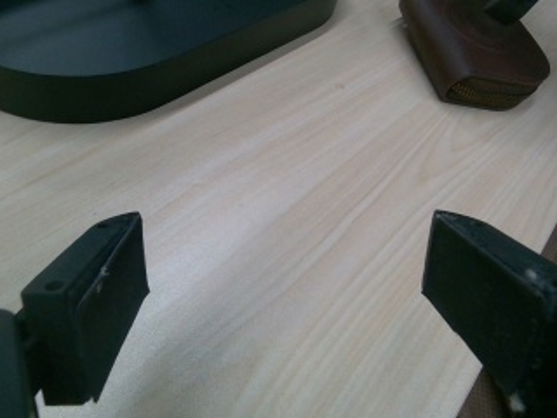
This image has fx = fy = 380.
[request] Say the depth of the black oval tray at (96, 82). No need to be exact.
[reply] Around 166 mm.
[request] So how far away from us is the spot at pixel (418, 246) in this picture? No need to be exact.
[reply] Around 194 mm.
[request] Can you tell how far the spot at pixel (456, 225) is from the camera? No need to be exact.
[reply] Around 89 mm.
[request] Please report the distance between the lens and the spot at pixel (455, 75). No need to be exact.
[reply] Around 255 mm.
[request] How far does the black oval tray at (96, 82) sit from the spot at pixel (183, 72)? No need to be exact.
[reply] Around 48 mm.
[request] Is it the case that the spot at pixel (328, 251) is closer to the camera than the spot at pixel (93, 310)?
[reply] No.
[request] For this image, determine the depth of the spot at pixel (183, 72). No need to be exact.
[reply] Around 198 mm.
